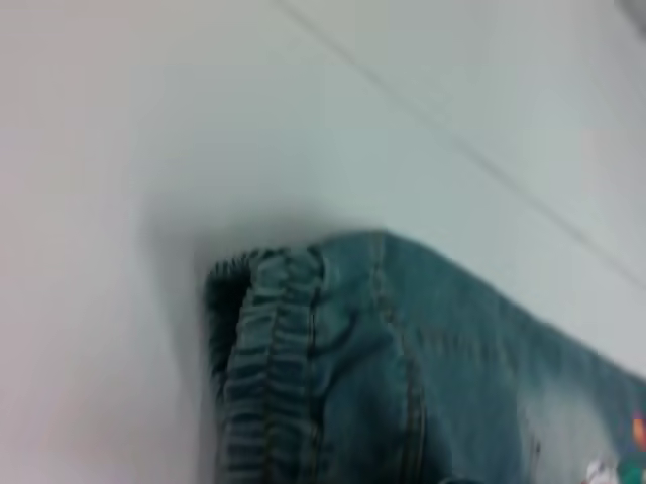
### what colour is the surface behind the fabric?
White or off-white

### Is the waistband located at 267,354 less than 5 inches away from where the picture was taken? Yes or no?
no

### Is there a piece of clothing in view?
Yes, part of a garment is in view.

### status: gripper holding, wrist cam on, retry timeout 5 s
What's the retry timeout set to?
The retry timeout is 5 s.

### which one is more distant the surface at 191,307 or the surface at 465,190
the surface at 465,190

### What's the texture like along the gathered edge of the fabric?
It's ribbed with lots of small puckered folds.

